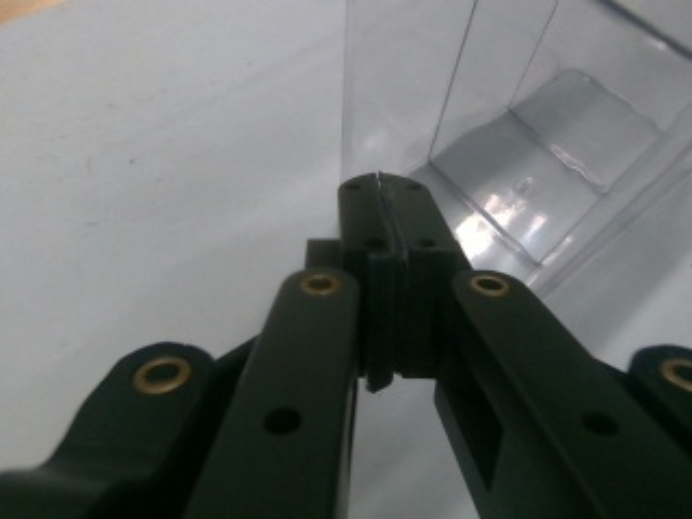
Between the box seen at 561,141 and the spot at pixel 96,470, the one more in the foreground is the spot at pixel 96,470.
Looking through the camera, the spot at pixel 37,375 is about 12.7 centimeters away.
A string stretched from the box seen at 561,141 to the spot at pixel 137,178 would measure 15.5 centimeters.
